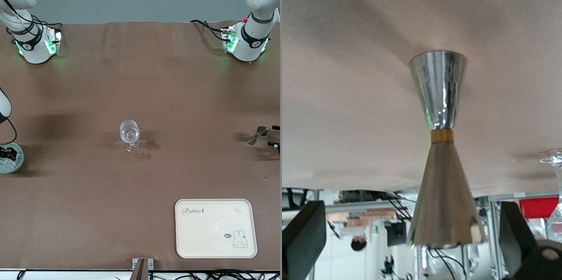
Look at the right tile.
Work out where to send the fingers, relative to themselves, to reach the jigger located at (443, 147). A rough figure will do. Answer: Right 16 mm; up 30 mm; forward 38 mm
